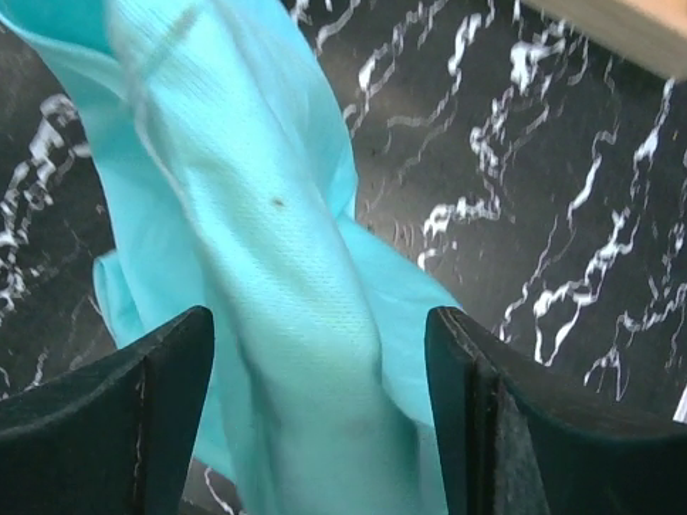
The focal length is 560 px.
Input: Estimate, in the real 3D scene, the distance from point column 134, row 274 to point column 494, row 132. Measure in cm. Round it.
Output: 29cm
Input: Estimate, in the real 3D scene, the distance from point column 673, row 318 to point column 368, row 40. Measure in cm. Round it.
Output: 33cm
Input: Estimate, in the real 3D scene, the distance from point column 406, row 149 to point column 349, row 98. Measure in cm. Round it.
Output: 6cm
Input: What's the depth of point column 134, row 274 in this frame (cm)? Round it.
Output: 36cm
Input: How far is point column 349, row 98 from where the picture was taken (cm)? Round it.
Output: 43cm
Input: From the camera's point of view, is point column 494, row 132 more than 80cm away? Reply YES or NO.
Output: NO
